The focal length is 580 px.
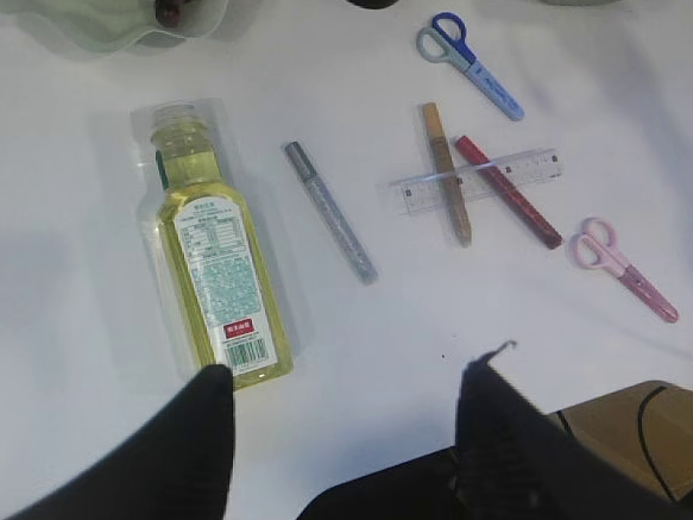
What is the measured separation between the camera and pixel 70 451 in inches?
15.33

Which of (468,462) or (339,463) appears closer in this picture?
(468,462)

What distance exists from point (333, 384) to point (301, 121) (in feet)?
0.70

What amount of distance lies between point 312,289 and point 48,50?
0.27 meters

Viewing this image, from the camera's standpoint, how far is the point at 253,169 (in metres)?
0.46

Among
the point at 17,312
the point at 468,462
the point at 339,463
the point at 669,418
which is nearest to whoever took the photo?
the point at 468,462

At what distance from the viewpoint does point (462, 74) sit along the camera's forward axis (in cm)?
53.7

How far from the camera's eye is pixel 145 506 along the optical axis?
0.07m

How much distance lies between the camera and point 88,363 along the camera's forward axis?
40.2 cm

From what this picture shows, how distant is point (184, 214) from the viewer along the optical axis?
0.38 m

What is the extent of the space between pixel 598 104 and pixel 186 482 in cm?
58.6

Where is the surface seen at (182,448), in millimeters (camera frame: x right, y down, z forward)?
(-24, 28, 87)

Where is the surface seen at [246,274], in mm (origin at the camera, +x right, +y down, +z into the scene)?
(-66, 9, 384)

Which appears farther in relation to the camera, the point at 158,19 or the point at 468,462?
the point at 158,19

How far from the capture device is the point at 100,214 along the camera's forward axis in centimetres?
42.3

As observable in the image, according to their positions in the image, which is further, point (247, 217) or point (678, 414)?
point (678, 414)

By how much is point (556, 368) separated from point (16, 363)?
0.42 metres

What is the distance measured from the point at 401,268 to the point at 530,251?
12.5 centimetres

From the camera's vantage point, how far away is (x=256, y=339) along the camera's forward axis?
14.83 inches

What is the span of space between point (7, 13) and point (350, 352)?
14.22 inches

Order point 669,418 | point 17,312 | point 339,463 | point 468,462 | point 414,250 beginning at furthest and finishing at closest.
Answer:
point 669,418 > point 414,250 > point 339,463 > point 17,312 > point 468,462

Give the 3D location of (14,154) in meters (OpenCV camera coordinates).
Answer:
(-0.236, -0.075, 0.414)

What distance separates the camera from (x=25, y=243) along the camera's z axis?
40.5 cm
